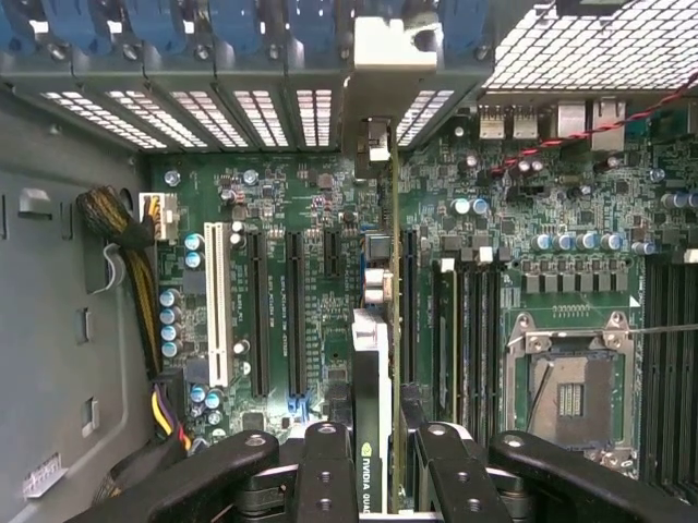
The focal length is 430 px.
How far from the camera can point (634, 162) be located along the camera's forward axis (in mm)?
242

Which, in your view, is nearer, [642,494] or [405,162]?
[642,494]

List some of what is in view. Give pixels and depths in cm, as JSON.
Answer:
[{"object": "motherboard", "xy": [316, 196], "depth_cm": 23.5}]

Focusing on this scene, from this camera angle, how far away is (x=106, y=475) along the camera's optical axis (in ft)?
0.580

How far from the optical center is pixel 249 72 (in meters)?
0.124

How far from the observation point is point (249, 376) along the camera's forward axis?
23.9 cm

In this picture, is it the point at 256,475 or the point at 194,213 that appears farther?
the point at 194,213

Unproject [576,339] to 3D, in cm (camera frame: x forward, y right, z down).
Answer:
(24.5, 13.1, 4.2)

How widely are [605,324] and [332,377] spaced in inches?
6.33

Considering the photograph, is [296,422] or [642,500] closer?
[642,500]

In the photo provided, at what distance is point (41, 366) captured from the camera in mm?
149

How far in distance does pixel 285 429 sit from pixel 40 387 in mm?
127

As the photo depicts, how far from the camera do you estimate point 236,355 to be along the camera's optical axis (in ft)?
0.777

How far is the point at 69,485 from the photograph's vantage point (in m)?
0.163

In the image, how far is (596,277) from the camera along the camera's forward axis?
0.240m

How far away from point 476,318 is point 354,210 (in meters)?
0.091

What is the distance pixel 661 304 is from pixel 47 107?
31.3 centimetres

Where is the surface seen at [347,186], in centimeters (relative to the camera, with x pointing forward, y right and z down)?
(23.6, 0.0, -4.4)
